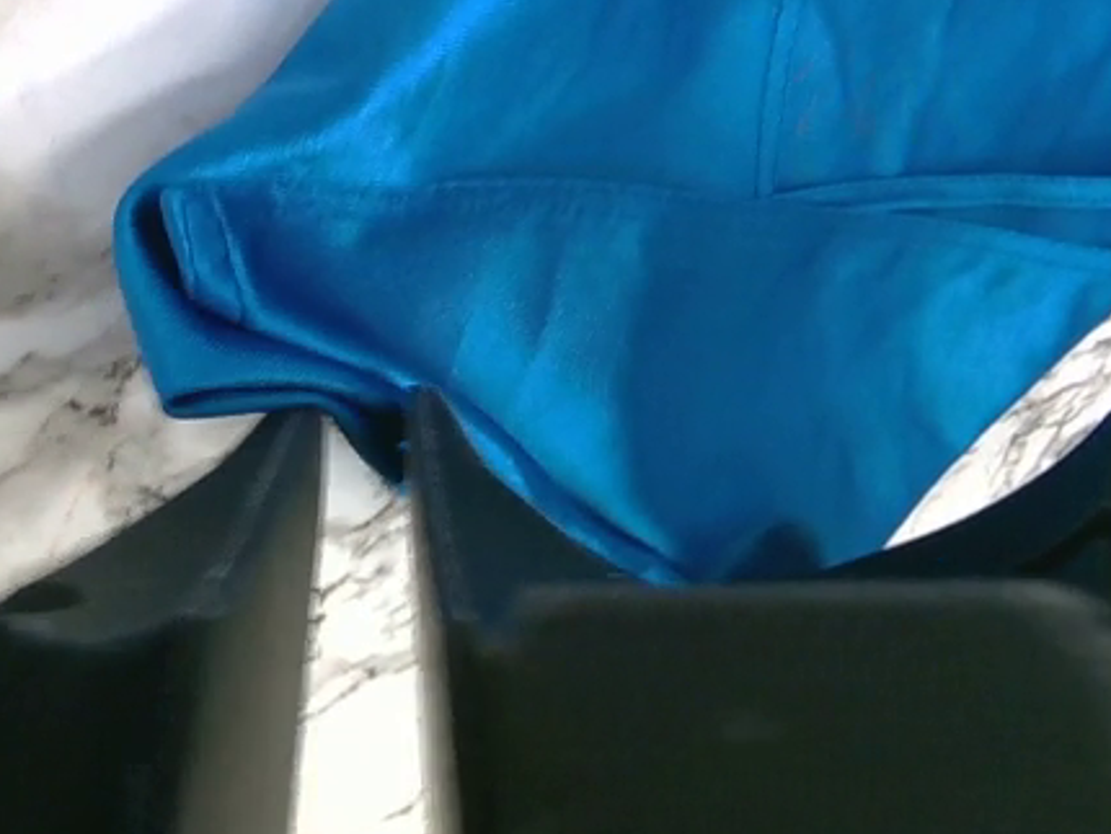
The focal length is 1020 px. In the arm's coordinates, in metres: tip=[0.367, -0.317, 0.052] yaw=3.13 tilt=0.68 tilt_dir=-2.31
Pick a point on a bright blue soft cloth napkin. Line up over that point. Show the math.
Bright blue soft cloth napkin: at (758, 99)
Where the gripper would land: (315, 359)
Offset right in the picture ~ 0.104 m
Offset up in the picture ~ 0.029 m
Picture right, in the arm's axes = (cos(yaw), sin(yaw)) = (cos(3.13), sin(3.13)) = (-1.000, 0.012)
Picture up, in the arm's axes = (-sin(yaw), cos(yaw)) = (-0.012, -1.000)
Move = offset right * picture right + offset up * picture up = 0.104 * (-1.000, 0.012) + 0.029 * (-0.012, -1.000) = (-0.104, -0.028) m
Goal = tip + move = (0.367, -0.317) + (-0.104, -0.028) = (0.263, -0.345) m
Distance to move = sqrt((-0.104)**2 + (-0.028)**2) = 0.108 m
Lined up before moving (within 0.02 m)? 0.108 >= 0.02, so no
